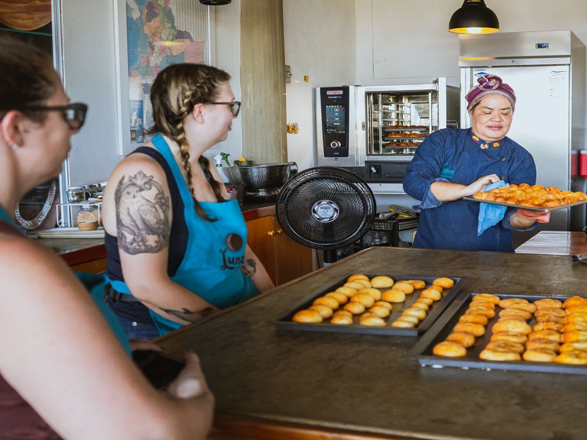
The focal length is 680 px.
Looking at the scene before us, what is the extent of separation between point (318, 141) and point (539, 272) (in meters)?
4.54

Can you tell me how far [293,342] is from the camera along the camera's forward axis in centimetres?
170

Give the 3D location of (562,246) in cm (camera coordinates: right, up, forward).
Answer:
(141, -14, 353)

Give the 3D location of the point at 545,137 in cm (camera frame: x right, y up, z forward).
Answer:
(227, 75, 610)

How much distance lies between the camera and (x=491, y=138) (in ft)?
11.0

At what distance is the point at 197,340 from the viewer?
1731mm

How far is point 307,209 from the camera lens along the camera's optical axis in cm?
325

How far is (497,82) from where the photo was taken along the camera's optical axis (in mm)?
3282

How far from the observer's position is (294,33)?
6.36 metres

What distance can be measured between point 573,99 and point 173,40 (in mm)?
3674

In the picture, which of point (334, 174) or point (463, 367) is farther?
point (334, 174)

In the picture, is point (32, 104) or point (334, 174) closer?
point (32, 104)

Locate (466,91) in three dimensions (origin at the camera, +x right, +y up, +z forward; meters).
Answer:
(1.55, 1.14, 6.06)

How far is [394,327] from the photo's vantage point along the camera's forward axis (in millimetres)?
1744

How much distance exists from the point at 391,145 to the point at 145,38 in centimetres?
293

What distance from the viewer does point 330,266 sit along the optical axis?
104 inches

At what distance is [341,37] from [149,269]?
5.88 meters

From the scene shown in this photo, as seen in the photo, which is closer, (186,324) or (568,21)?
(186,324)

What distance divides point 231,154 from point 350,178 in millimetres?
2584

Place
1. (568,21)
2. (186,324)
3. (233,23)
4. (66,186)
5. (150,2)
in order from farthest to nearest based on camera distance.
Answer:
(568,21), (233,23), (150,2), (66,186), (186,324)

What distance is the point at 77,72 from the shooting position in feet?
12.7

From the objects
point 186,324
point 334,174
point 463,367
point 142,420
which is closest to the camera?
point 142,420

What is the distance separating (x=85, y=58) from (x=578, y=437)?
3.52m
